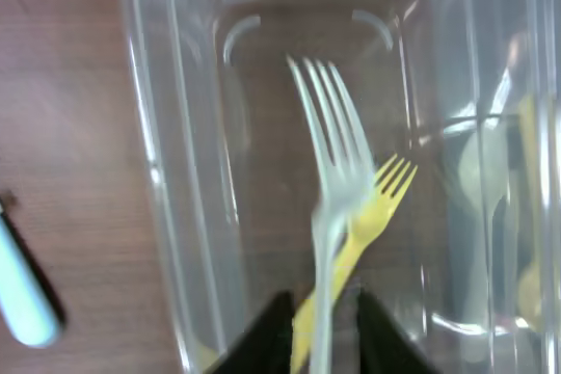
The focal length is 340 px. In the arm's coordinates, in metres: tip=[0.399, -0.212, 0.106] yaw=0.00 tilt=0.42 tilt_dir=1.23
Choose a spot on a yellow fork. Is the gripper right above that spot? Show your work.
Yellow fork: pixel (367, 224)
Where the gripper would land: (298, 230)
Error right in the picture ~ 0.040 m
Error up in the picture ~ 0.005 m
Picture right, in the arm's axes = (cos(yaw), sin(yaw)) = (cos(0.00), sin(0.00)) = (1.000, 0.000)
Picture up, in the arm's axes = (-sin(yaw), cos(yaw)) = (0.000, 1.000)
Move = error right * picture right + error up * picture up = 0.040 * (1.000, 0.000) + 0.005 * (0.000, 1.000) = (0.040, 0.005) m
Target = tip + move = (0.399, -0.212) + (0.040, 0.005) = (0.439, -0.207) m
Length of the move = sqrt(0.040**2 + 0.005**2) = 0.040 m
Lined up (within 0.02 m)? 0.040 >= 0.02, so no
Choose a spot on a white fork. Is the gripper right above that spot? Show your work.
White fork: pixel (346, 167)
Where the gripper would land: (298, 230)
Error right in the picture ~ 0.028 m
Error up in the picture ~ 0.039 m
Picture right, in the arm's axes = (cos(yaw), sin(yaw)) = (cos(0.00), sin(0.00)) = (1.000, 0.000)
Picture up, in the arm's axes = (-sin(yaw), cos(yaw)) = (0.000, 1.000)
Move = error right * picture right + error up * picture up = 0.028 * (1.000, 0.000) + 0.039 * (0.000, 1.000) = (0.028, 0.039) m
Target = tip + move = (0.399, -0.212) + (0.028, 0.039) = (0.427, -0.173) m
Length of the move = sqrt(0.028**2 + 0.039**2) = 0.048 m
Lined up (within 0.02 m)? 0.048 >= 0.02, so no
